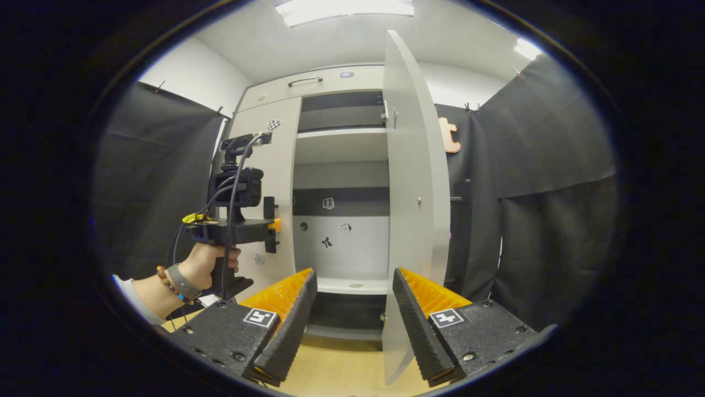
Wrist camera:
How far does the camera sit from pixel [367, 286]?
The distance between the lens and pixel [367, 286] is 0.319 metres.

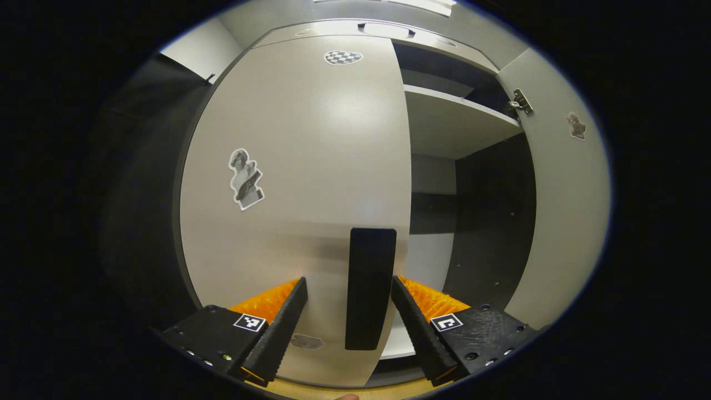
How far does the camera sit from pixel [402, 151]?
The distance between the lens and pixel [402, 151] is 0.142 metres.

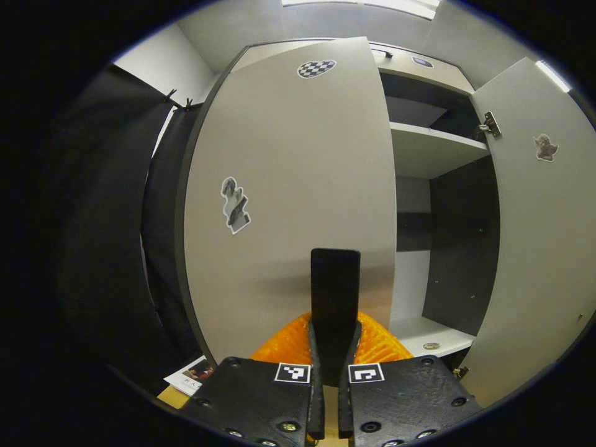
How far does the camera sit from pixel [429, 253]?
The distance between the lens and pixel [429, 253] is 0.467 metres.

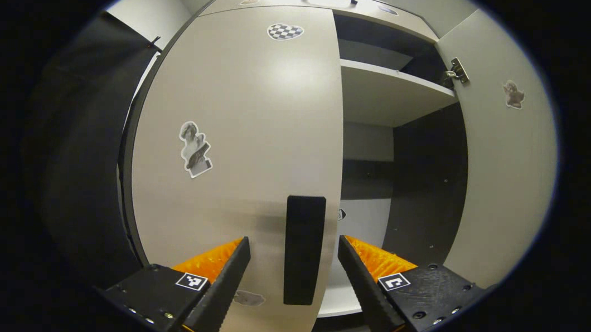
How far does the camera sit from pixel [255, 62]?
The distance between the lens and pixel [255, 62] is 0.162 metres.

